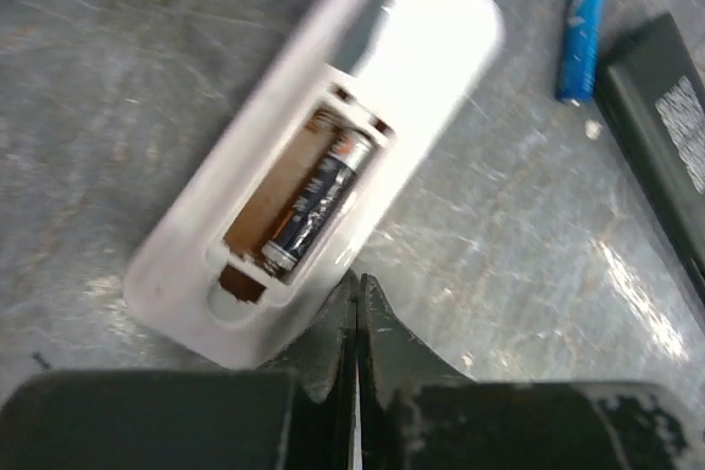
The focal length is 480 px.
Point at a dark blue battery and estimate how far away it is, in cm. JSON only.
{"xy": [582, 20], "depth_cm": 16.4}
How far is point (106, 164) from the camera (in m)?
0.13
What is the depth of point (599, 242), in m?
0.19
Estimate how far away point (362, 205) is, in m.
0.13
